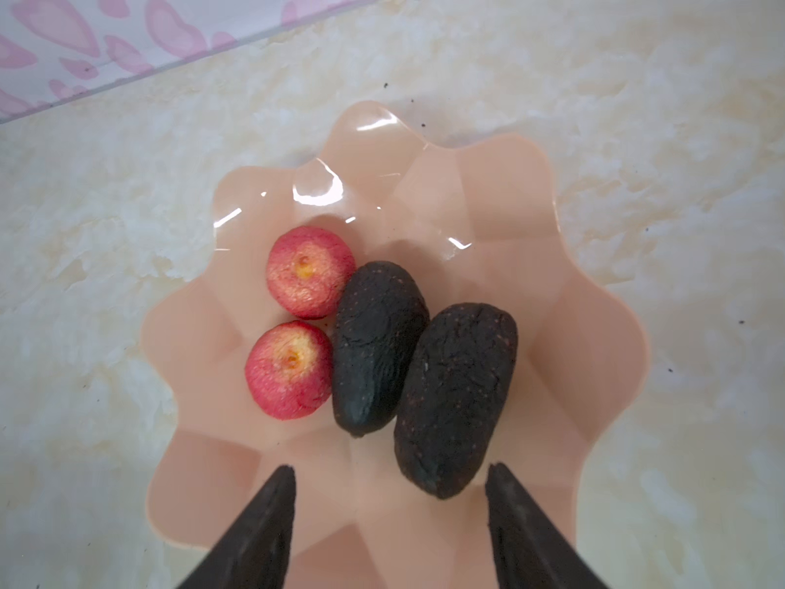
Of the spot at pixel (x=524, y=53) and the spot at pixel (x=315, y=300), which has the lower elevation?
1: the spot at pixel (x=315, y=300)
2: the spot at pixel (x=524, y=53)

2

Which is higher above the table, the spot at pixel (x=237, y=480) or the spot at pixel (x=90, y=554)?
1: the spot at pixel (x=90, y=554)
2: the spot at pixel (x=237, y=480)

2

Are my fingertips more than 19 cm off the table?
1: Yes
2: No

2

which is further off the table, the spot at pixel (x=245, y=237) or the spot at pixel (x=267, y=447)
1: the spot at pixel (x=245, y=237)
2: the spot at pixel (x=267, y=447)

1

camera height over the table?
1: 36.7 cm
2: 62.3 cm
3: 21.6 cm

3

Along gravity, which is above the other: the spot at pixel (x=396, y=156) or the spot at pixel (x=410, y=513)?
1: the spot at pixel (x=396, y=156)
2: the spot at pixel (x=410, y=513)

1

